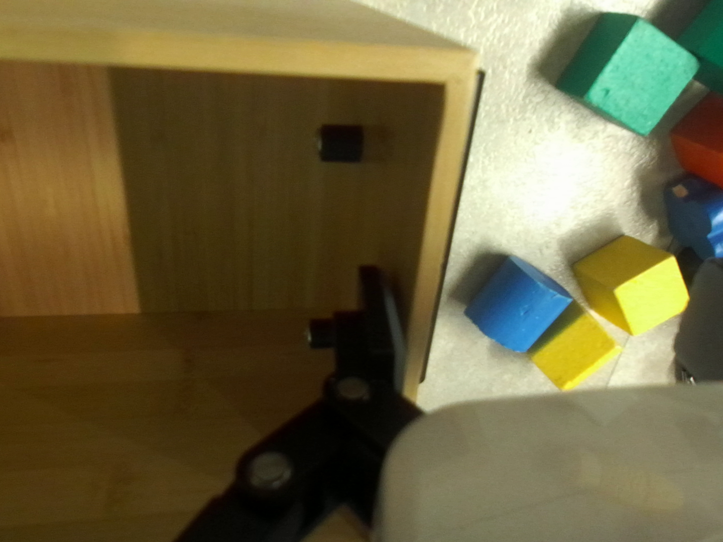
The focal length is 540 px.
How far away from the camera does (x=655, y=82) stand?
9.41 inches

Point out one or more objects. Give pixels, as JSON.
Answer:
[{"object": "drawer", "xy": [453, 190]}]

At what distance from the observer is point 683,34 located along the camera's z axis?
250mm

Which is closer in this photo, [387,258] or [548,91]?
[387,258]

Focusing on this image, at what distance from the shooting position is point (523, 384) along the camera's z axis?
35.8 cm

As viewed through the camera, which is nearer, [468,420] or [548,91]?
[468,420]

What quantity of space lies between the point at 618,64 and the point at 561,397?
20.0 cm

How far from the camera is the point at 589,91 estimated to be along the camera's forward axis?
9.38 inches

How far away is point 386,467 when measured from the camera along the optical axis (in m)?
0.08

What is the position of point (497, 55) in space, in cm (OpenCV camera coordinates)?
(6.2, -9.9, 25.0)

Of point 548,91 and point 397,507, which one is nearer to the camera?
point 397,507

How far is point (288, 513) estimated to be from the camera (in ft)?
0.30

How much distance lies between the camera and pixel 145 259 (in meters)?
0.25

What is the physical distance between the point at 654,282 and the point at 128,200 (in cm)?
26.3

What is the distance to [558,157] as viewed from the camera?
0.28 m

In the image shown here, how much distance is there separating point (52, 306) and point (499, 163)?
0.23 meters

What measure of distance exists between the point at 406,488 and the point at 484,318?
0.758 feet

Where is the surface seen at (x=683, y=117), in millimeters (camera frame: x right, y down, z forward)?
(162, -78, 279)
